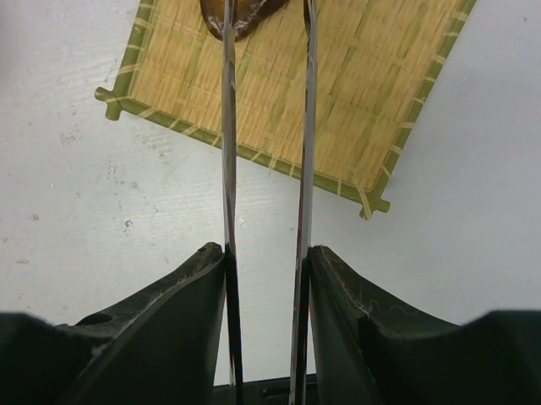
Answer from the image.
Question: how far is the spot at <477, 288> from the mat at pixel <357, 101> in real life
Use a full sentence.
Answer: The estimated distance from the spot at <477, 288> to the mat at pixel <357, 101> is 0.200 meters.

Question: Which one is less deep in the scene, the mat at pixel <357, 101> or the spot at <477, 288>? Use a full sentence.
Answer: Checking the mat at pixel <357, 101> against the spot at <477, 288>, the one with less depth is the mat at pixel <357, 101>.

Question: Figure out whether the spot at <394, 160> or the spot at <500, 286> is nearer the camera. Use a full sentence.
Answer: In the depth comparison of the spot at <500, 286> and the spot at <394, 160>, the closer one is the spot at <394, 160>.

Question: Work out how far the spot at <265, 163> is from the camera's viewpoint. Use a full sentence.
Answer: The camera is separated from the spot at <265, 163> by 0.280 meters.

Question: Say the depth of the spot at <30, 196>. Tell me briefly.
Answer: The spot at <30, 196> sits 0.301 meters from the camera.

